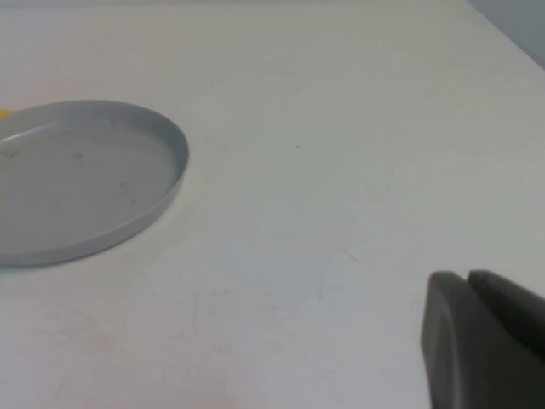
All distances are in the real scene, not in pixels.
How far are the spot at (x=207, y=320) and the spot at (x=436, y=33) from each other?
21.2 inches.
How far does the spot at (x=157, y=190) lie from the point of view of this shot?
15.1 inches.
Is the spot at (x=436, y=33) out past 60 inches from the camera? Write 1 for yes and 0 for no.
0
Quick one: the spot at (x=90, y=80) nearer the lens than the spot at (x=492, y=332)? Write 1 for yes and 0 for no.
0
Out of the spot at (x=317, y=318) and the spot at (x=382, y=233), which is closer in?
The spot at (x=317, y=318).
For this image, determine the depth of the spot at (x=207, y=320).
11.5 inches.
